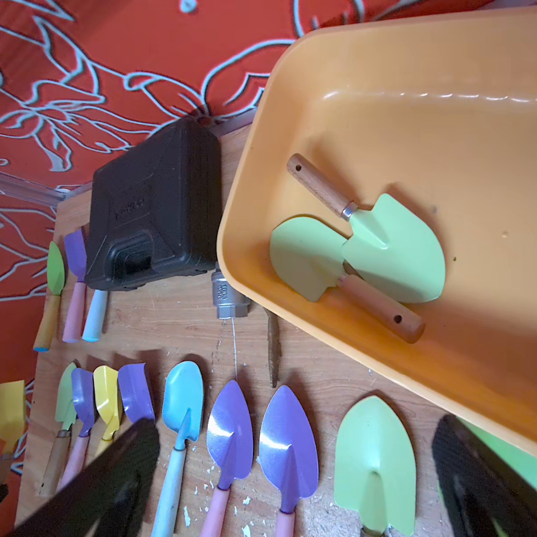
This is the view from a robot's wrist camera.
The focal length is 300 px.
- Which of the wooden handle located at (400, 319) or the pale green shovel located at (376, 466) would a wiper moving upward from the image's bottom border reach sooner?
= the pale green shovel
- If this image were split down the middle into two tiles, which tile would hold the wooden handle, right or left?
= right
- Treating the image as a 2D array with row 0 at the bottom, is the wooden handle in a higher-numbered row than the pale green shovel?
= yes
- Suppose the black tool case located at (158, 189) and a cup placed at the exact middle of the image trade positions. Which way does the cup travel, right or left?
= left
